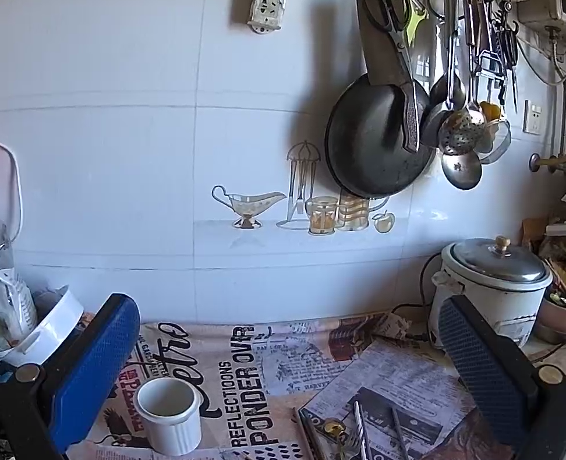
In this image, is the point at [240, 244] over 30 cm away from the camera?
yep
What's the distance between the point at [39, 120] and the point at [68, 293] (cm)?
30 cm
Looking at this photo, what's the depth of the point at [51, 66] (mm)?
471 mm
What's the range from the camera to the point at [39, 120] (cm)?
50 cm
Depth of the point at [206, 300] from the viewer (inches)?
27 in
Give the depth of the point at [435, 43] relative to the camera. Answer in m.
0.62 m
